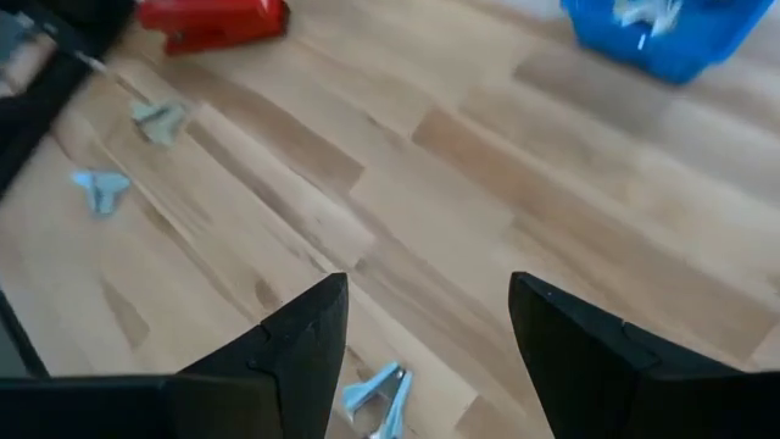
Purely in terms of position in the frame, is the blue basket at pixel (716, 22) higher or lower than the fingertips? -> Higher.
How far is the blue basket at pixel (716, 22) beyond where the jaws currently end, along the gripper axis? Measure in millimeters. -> 228 millimeters.
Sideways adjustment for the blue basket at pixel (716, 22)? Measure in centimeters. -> Right 22.6 centimeters.
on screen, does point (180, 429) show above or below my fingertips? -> Below.
